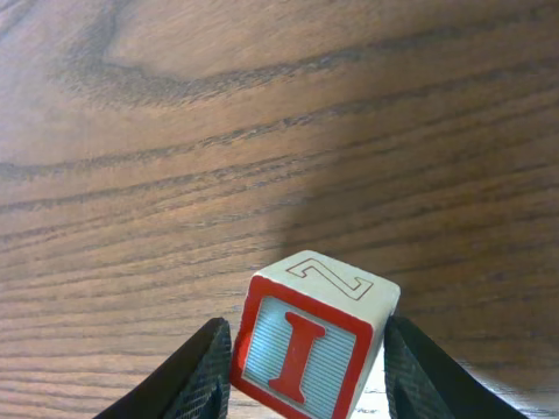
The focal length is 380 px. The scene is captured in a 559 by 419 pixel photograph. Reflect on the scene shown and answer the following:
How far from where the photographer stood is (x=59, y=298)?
0.546 ft

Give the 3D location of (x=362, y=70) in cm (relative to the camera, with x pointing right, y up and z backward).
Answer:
(2.2, 3.7, -10.0)

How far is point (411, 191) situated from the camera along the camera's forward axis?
0.317ft

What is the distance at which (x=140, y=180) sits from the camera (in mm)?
140

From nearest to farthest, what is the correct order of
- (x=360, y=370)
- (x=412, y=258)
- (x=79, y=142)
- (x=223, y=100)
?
(x=360, y=370), (x=412, y=258), (x=223, y=100), (x=79, y=142)

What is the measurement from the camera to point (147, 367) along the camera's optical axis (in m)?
0.15

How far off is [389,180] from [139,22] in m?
0.10

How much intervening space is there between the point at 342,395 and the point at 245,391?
0.91 inches

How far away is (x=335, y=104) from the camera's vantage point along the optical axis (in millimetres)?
104

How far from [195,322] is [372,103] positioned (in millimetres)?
93

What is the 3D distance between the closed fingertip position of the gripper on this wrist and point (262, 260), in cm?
3.2

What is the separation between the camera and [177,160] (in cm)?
13.1

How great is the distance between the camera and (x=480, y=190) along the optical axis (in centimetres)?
8.9

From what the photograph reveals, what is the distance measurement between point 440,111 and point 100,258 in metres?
0.13

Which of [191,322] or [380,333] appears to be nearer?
[380,333]

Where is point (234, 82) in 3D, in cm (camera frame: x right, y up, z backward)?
(-1.4, 4.0, -11.8)

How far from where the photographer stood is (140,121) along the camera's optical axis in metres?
0.14

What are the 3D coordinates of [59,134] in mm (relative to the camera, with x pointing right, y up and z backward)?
(-89, 31, -158)

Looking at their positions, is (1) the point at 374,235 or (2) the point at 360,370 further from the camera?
(1) the point at 374,235

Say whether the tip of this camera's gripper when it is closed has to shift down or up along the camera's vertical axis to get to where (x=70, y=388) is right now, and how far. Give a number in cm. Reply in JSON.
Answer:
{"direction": "down", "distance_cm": 4.3}

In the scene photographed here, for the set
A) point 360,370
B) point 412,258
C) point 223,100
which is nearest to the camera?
point 360,370

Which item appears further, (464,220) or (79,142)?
(79,142)

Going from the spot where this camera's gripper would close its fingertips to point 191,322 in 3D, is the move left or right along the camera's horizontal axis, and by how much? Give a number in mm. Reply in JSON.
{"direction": "left", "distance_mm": 36}

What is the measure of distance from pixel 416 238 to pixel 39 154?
0.16 m

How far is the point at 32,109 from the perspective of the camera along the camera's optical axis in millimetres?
165

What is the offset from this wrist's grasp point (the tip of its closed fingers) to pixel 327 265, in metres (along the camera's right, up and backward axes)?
(0.007, 0.020, -0.005)

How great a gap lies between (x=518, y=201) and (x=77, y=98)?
15.6 cm
